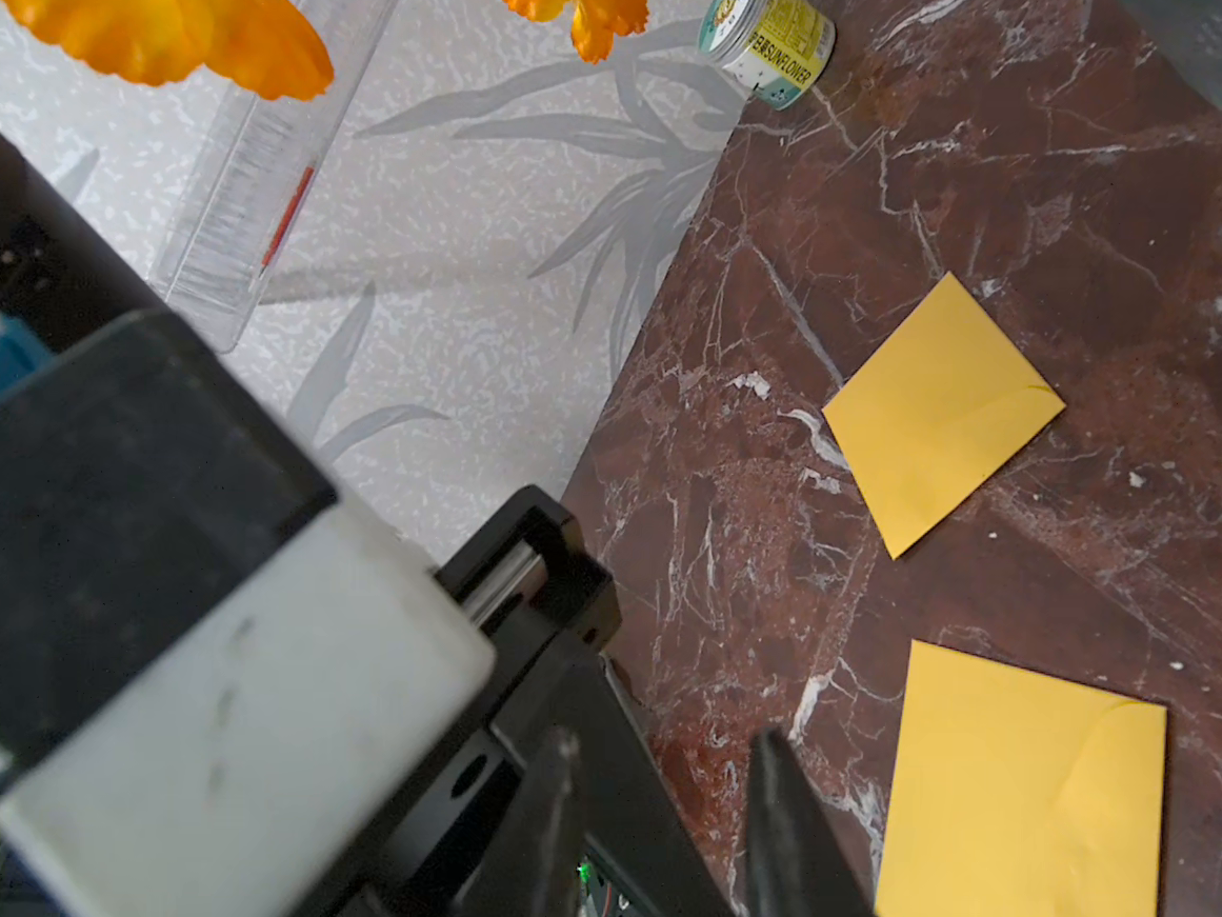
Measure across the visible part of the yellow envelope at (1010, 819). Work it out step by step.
Actual size ≈ 10.8 cm
Endpoints: (889, 803), (1158, 839)
Apparent size = √((1158 - 889)² + (839 - 803)²) = 271 px
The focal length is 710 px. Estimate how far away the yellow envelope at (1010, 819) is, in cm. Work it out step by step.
Distance from the camera = focal length · actual size / apparent size = 710 · 10.8 / 271 = 28.3 cm
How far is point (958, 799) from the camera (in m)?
0.300
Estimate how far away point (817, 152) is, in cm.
56.4
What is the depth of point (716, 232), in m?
0.662
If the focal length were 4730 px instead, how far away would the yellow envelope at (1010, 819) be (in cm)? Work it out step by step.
Distance from the camera = focal length · actual size / apparent size = 4730 · 10.8 / 271 = 188.5 cm
